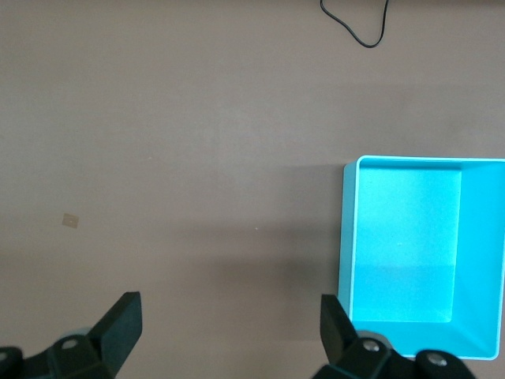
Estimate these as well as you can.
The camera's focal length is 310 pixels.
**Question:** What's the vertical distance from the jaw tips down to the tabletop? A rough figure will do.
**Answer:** The drop is 41 cm.

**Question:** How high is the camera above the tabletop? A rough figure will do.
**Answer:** The camera is at 57 cm.

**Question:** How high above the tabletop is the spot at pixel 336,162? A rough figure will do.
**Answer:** It's 0 cm up.

